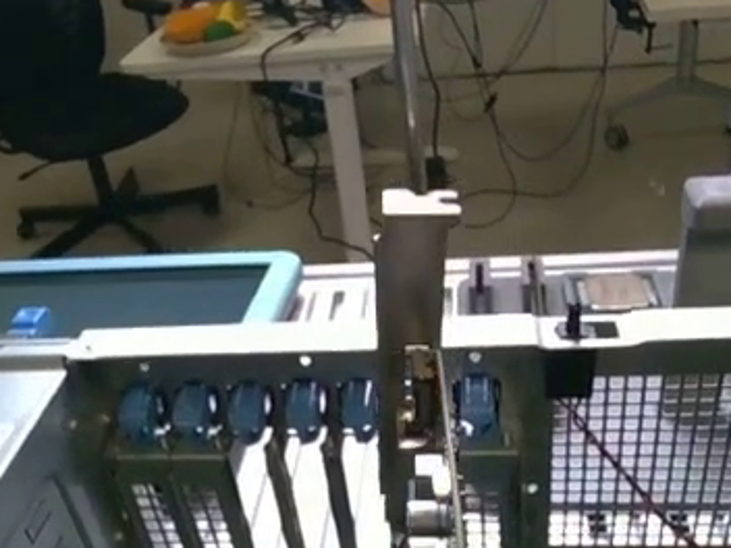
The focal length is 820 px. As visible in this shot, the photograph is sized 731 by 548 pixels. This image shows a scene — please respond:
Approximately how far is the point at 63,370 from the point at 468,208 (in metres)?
2.268

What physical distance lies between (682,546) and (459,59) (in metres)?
2.897

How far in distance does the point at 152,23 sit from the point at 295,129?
748 millimetres

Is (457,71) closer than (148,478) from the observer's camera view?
No

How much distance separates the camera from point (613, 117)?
2.955 metres

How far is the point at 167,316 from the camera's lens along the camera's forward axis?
0.549 metres

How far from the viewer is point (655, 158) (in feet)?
8.721

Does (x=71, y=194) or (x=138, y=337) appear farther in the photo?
(x=71, y=194)

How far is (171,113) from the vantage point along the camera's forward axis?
2.352 metres

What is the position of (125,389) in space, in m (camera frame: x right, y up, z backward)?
(-0.088, -0.042, -0.297)

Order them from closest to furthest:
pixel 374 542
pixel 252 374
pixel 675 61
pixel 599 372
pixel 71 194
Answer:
pixel 599 372
pixel 252 374
pixel 374 542
pixel 71 194
pixel 675 61

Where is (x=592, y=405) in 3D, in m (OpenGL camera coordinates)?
(0.079, -0.046, -0.282)

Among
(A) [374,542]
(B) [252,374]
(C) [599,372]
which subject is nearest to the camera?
(C) [599,372]

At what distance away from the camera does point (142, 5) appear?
2.466 metres

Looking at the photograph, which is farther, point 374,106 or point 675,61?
point 675,61

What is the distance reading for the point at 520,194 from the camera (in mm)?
2541

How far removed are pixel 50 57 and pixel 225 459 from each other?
8.095 feet

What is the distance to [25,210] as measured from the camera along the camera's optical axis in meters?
2.772

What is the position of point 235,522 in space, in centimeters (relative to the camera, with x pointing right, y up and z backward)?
(-4.9, -9.3, -30.4)

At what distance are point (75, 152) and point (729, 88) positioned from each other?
2.218 metres

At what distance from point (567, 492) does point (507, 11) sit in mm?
2880

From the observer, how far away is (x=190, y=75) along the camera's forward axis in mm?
1649

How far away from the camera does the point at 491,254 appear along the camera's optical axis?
225.3cm
